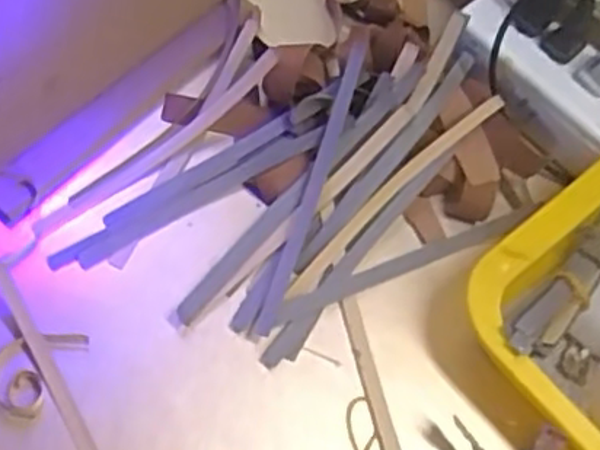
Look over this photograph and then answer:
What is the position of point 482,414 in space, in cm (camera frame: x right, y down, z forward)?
(9.0, 9.5, 45.3)

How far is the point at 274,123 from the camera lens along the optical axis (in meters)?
0.481

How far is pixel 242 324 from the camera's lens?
0.442m

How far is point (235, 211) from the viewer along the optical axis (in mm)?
466

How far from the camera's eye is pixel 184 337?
436 millimetres

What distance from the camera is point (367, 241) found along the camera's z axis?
471mm

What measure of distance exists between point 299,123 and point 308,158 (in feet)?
0.073

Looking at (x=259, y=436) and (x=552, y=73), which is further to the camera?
(x=552, y=73)

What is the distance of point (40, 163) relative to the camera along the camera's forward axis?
436mm

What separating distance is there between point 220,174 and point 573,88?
0.211 metres

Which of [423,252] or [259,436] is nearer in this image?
[259,436]

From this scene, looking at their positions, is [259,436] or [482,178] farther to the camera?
[482,178]

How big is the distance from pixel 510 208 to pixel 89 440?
0.879 feet

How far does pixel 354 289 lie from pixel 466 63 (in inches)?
6.07

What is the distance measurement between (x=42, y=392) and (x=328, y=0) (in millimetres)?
296

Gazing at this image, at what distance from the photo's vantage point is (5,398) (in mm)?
401

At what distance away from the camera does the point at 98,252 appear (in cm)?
44.1

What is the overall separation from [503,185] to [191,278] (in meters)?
0.191

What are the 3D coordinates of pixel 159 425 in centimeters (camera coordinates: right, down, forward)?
(-7.0, 10.0, 41.7)

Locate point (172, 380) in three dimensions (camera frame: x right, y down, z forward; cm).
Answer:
(-6.6, 7.9, 42.6)

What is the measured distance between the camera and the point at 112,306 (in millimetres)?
433
